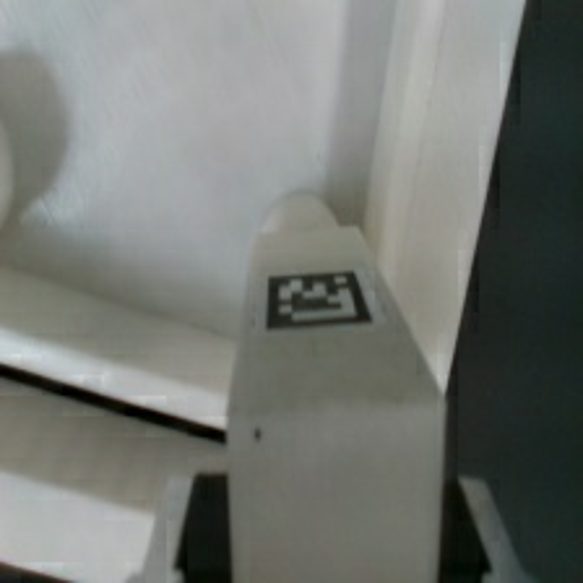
Q1. Using depth, how far is the spot at [485, 115] from the spot at [279, 511], in metres? Answer in JSON.
A1. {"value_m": 0.089}

Q2. Using depth, how far is the spot at [464, 454] from the spot at [68, 287], in metres? Answer in JSON.
A2. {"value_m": 0.155}

Q3. Using depth, how far is the spot at [212, 396] from the spot at [277, 553], in metres? Answer in JSON.
A3. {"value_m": 0.073}

Q4. camera to the spot at [212, 396] distance pls
(Unit: metres) Answer in JSON.
A4. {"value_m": 0.131}

Q5. Would you say the spot at [279, 511] sits under 0.1 meters away from the camera? Answer in JSON.
A5. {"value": true}

